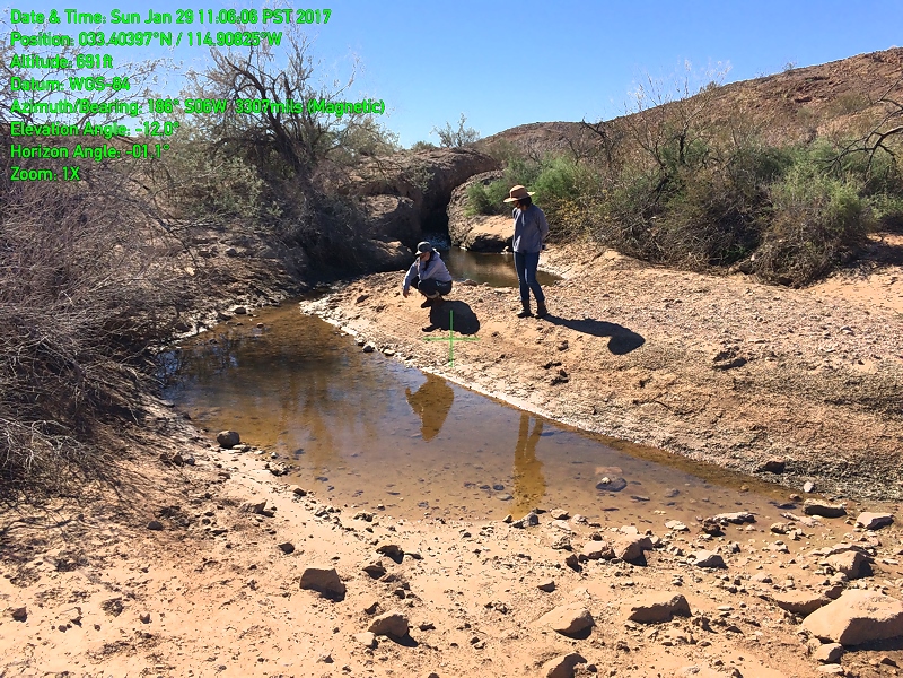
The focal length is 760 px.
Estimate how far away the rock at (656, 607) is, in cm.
389.6
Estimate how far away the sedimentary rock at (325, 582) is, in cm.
425.5
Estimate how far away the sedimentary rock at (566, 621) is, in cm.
379.9
